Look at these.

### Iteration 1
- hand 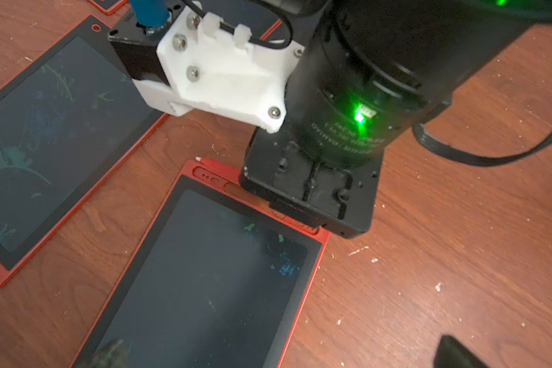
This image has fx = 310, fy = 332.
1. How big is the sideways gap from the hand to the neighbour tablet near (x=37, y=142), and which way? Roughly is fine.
left 23 cm

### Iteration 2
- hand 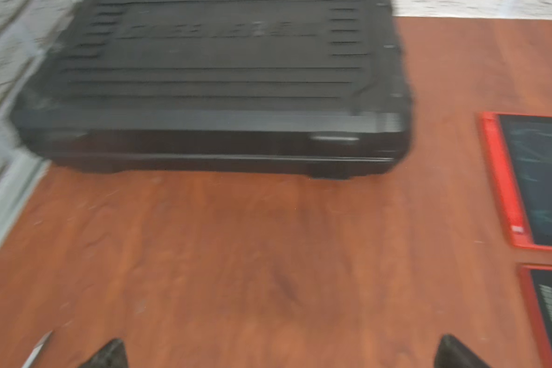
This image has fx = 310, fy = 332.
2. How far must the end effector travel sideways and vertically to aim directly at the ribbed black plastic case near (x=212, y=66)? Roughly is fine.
left 7 cm / up 4 cm

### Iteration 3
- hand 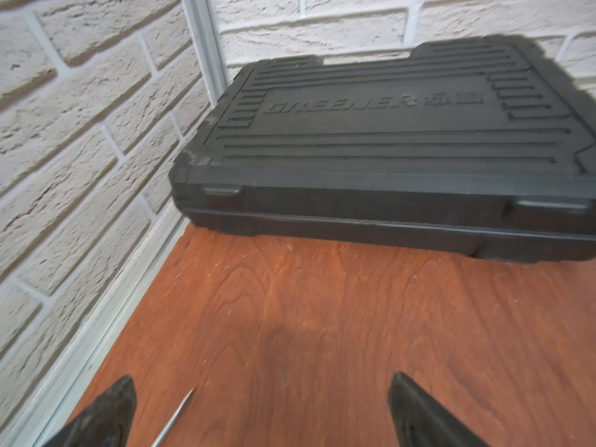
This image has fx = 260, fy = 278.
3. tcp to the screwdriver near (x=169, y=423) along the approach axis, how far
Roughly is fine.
approximately 5 cm
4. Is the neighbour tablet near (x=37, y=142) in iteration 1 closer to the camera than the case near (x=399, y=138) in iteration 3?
no
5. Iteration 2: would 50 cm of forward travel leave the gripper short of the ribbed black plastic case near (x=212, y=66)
no
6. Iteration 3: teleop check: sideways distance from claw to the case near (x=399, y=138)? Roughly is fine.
right 11 cm
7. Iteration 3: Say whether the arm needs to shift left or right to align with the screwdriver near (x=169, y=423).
left
